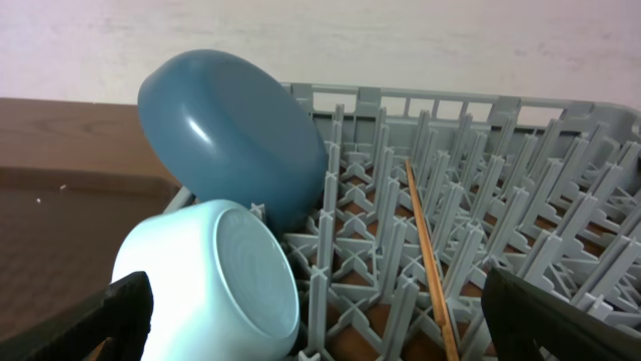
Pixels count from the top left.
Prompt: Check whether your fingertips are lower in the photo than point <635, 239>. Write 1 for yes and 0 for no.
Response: 1

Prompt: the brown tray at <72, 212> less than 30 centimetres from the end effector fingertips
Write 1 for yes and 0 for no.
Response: 0

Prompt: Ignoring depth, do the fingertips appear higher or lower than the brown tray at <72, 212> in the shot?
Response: lower

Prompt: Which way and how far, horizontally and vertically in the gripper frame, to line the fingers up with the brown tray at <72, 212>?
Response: left by 27.8 centimetres, then down by 11.4 centimetres

